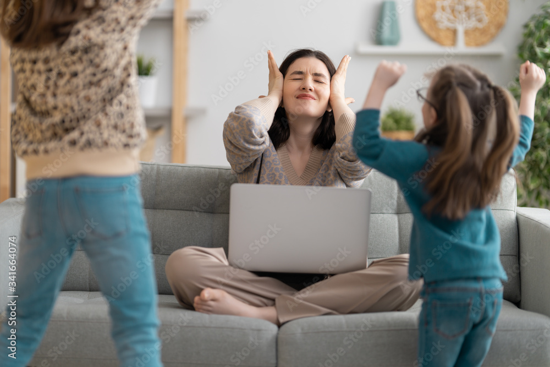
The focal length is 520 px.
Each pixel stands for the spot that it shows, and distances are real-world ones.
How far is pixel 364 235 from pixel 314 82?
0.56 metres

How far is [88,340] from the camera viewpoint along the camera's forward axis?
126cm

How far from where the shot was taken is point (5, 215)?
1.56m

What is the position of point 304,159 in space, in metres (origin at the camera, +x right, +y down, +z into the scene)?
(0.10, -0.08, 1.71)

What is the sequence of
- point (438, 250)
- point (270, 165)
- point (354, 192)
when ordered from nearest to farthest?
1. point (438, 250)
2. point (354, 192)
3. point (270, 165)

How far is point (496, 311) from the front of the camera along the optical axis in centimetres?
113

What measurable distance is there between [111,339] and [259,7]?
229 cm

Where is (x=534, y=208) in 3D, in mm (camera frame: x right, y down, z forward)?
(895, 87, 1803)

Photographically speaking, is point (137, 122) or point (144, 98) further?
point (144, 98)

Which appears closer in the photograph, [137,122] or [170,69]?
[137,122]

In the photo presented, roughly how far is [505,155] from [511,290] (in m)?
0.67

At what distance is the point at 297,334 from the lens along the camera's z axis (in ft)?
4.09

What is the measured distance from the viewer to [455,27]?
2998 millimetres

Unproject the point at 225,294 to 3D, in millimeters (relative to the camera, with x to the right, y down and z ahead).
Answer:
(-126, 285, 1338)

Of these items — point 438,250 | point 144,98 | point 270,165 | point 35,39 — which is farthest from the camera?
point 144,98

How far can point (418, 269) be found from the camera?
1.16 meters

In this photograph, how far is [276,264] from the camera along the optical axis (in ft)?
4.56

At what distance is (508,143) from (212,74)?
223cm

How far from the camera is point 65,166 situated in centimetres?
89

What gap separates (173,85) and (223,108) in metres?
0.32

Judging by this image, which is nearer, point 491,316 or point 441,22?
point 491,316

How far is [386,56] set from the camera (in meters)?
3.05

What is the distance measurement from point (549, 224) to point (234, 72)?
2.03 meters
